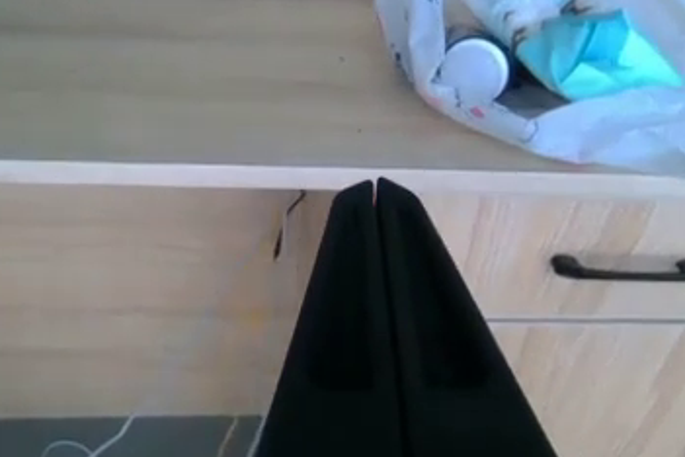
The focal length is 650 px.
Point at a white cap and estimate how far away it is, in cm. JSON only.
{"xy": [475, 71], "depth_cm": 50.8}
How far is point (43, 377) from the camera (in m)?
1.264
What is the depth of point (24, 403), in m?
1.306
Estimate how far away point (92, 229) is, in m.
1.050
